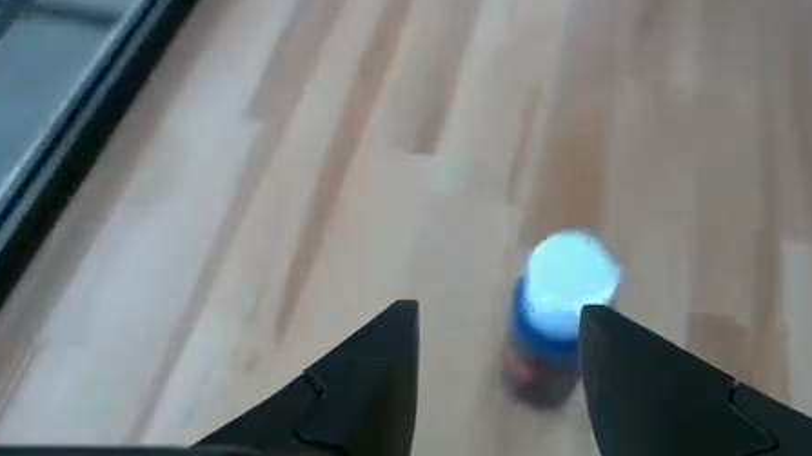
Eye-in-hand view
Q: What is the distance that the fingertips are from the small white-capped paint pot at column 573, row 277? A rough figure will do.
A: 7 centimeters
